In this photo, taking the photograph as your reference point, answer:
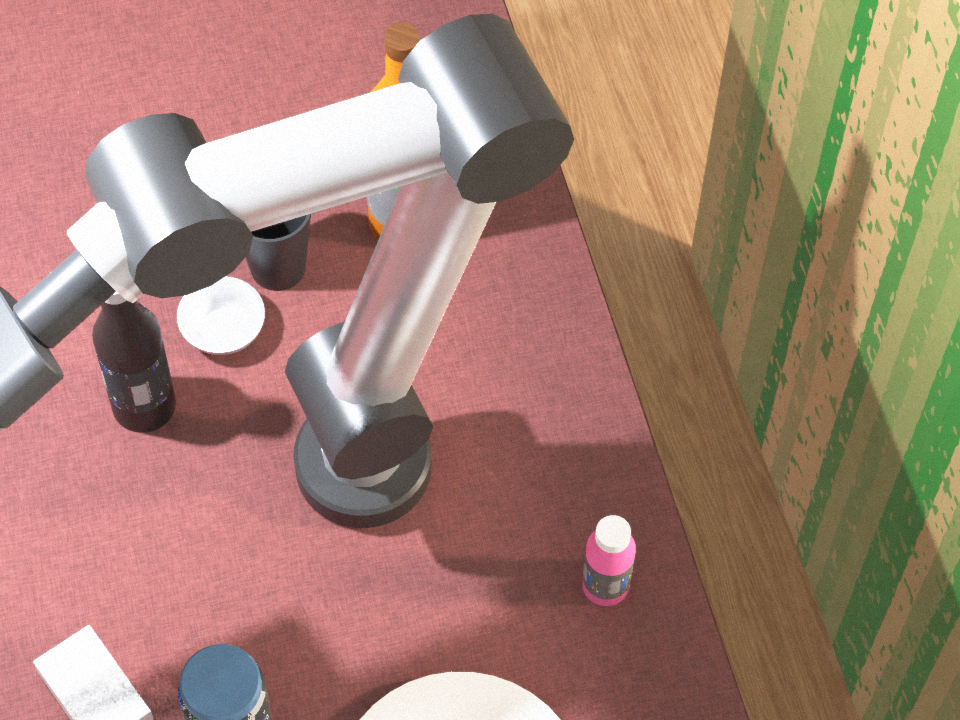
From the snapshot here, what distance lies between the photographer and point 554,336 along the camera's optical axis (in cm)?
225.1

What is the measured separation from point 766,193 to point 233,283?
0.885 meters

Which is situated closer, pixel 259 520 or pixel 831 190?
pixel 259 520

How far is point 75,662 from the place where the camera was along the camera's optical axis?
2056 mm

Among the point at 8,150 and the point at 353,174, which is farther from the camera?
the point at 8,150

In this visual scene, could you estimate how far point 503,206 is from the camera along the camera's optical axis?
2320 mm

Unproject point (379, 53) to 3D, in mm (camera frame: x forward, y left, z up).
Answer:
(2406, 103, 313)

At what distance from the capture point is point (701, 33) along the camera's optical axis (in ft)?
11.632

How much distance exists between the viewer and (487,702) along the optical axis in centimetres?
206.2

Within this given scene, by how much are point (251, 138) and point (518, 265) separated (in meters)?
0.570

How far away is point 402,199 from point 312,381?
264 mm

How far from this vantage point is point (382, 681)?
208.3 cm

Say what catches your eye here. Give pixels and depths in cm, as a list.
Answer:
- jar (223,686): 194.6 cm
- bottle (134,365): 208.4 cm

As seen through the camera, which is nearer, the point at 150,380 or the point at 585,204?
the point at 150,380

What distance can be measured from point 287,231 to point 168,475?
270 mm

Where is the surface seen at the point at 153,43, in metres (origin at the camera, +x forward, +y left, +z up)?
(2.409, 0.334, 0.323)

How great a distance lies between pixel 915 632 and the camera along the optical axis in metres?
2.699

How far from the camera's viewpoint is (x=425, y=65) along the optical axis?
173.7 centimetres
